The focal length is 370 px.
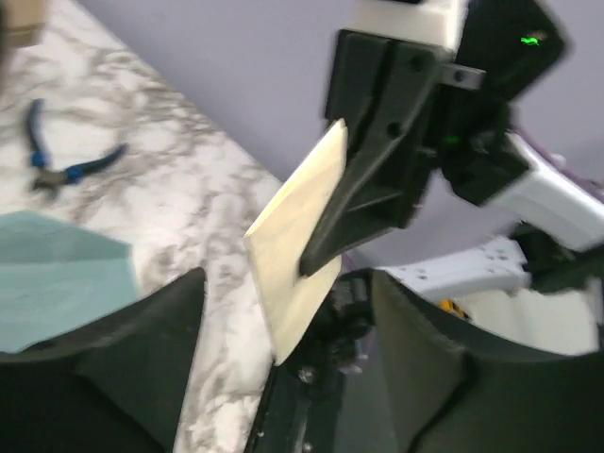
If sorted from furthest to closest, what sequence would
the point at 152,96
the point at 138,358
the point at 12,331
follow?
the point at 152,96, the point at 12,331, the point at 138,358

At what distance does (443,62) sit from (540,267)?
1.217ft

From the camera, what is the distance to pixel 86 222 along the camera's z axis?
1.488 ft

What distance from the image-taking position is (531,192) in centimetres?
34.7

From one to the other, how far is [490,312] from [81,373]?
115.02 inches

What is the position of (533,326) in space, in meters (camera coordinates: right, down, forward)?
(1.404, 0.584, 2.250)

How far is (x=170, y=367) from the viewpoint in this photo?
0.346 feet

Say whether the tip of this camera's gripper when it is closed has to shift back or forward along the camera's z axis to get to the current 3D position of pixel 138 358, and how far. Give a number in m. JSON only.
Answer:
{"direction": "back", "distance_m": 0.063}

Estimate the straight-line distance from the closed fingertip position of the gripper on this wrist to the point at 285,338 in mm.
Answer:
49

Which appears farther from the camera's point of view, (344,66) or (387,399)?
(387,399)

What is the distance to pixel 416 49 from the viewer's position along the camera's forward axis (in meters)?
0.17

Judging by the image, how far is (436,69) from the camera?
174 millimetres

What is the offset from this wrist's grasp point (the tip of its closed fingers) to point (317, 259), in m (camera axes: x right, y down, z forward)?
(0.013, -0.006, 0.025)

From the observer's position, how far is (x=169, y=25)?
0.66 meters

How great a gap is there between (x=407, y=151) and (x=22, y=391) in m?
0.19

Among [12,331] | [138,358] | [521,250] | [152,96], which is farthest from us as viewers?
[152,96]

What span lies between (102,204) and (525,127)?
682mm

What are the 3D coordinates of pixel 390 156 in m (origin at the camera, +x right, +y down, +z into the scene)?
(0.047, -0.041, 0.205)

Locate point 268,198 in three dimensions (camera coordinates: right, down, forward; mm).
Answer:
(-72, -63, 725)

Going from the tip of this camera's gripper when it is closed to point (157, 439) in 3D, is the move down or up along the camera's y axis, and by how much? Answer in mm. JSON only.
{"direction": "down", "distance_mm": 36}

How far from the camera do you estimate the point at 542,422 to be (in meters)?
0.05

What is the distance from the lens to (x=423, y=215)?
0.80m

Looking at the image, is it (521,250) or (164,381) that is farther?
(521,250)

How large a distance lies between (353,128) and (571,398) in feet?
0.54

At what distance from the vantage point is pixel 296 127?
28.86 inches

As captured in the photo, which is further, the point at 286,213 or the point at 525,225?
the point at 525,225

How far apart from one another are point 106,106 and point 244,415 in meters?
0.49
